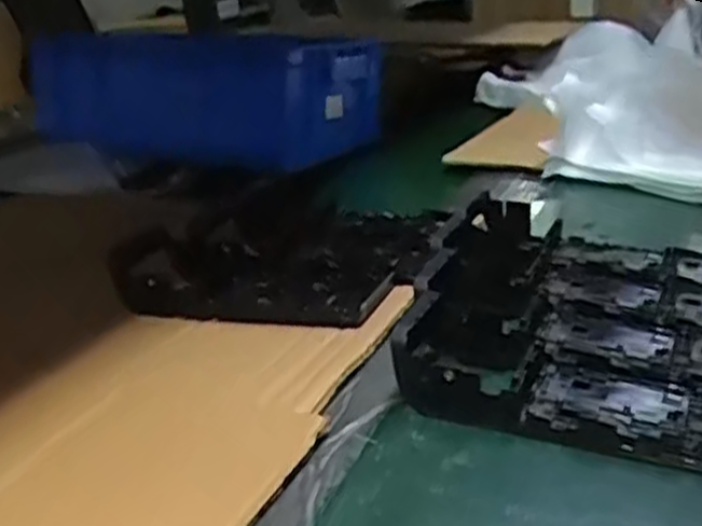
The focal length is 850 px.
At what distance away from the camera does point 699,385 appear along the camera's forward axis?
520mm

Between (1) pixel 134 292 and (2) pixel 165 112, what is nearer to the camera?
(1) pixel 134 292

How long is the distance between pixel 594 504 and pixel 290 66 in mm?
611

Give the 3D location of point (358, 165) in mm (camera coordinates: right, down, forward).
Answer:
(9, -124, 1087)

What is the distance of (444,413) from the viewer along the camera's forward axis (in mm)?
512

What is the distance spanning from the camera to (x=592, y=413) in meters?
0.50

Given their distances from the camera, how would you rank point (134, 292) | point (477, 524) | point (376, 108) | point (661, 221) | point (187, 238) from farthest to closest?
point (376, 108) → point (661, 221) → point (187, 238) → point (134, 292) → point (477, 524)

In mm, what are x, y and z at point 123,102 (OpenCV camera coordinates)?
(-283, -199, 1054)

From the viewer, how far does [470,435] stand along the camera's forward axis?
0.49 metres

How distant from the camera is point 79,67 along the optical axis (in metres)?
1.05

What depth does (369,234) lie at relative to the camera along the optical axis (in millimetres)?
769

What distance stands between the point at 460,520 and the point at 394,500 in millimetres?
35

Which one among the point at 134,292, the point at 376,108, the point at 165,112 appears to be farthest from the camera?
the point at 376,108

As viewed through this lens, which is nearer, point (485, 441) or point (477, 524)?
point (477, 524)

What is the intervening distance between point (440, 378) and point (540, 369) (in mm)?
75

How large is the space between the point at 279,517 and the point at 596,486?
166 mm

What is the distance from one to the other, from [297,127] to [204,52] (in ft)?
0.48

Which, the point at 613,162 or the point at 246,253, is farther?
the point at 613,162

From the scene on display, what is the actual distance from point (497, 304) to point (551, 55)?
90.1cm

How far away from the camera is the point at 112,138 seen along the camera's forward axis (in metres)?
1.07

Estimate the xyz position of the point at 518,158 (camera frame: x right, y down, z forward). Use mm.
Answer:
(200, -125, 1029)

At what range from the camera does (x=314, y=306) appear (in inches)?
24.95

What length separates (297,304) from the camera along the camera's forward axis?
63.6cm
